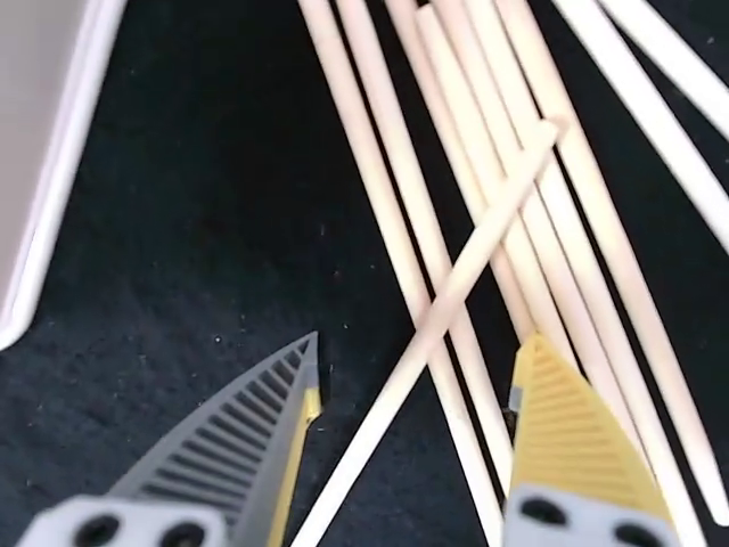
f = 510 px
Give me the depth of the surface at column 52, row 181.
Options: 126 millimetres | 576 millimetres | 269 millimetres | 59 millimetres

126 millimetres

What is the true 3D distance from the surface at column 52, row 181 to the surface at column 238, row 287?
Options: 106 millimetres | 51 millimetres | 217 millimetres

51 millimetres

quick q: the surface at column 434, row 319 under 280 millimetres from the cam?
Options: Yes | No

Yes

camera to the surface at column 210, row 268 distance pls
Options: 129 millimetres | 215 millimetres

129 millimetres

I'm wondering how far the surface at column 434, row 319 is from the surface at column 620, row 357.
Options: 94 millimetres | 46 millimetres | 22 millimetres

46 millimetres

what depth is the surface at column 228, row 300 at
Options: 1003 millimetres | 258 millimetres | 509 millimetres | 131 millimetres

131 millimetres

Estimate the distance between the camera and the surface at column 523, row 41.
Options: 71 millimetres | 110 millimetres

110 millimetres

